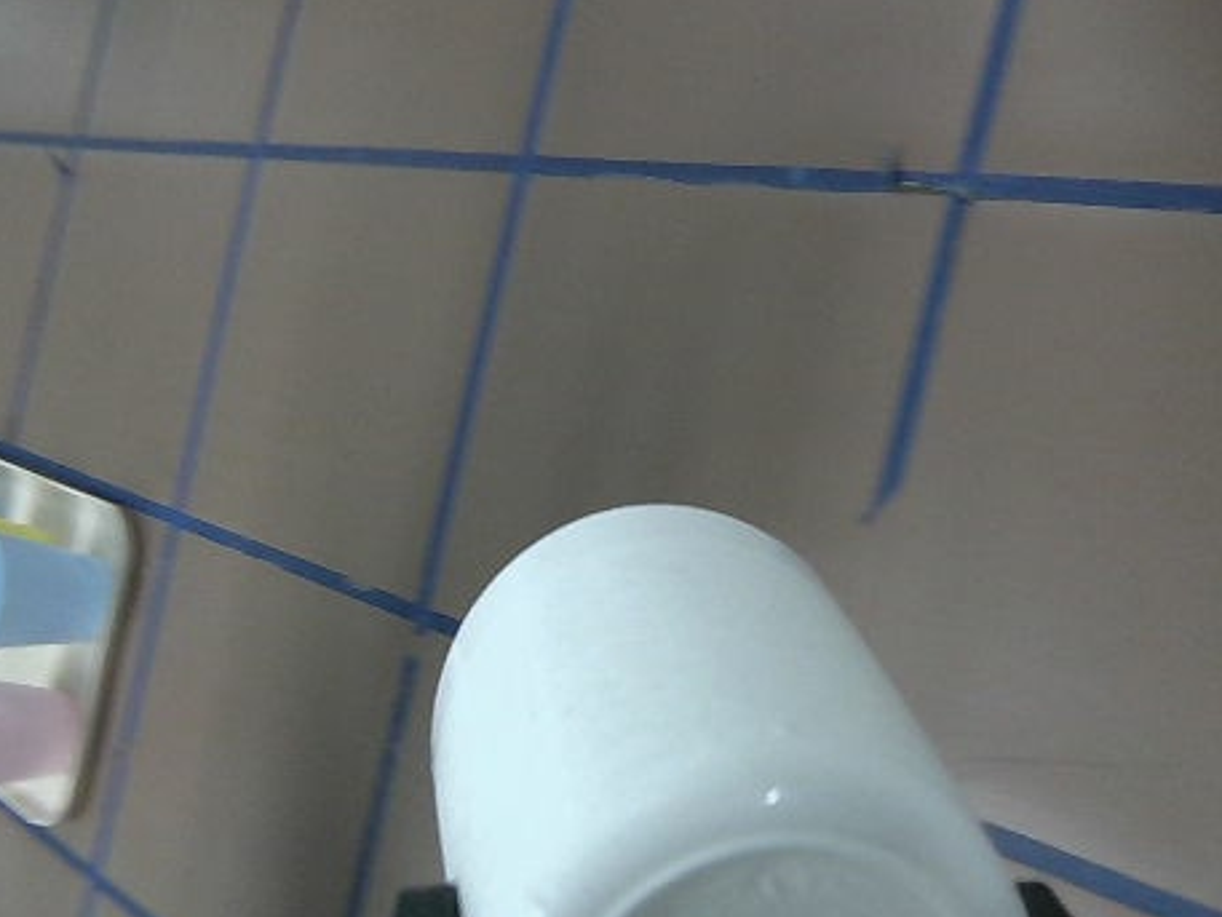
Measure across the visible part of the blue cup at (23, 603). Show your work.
Actual size ≈ 6.6 cm
Edges: (14, 645), (37, 543)
Size in the image = √((37 - 14)² + (645 - 543)²) = 105 px
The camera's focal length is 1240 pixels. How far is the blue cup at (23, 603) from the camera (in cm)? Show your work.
Distance from the camera = focal length × actual size / size in the image = 1240 × 6.6 / 105 = 77.9 cm
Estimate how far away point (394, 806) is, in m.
0.664
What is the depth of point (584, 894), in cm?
12.1
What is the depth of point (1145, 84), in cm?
47.7
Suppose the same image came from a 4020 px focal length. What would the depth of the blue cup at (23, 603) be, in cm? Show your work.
Distance from the camera = focal length × actual size / size in the image = 4020 × 6.6 / 105 = 252.7 cm
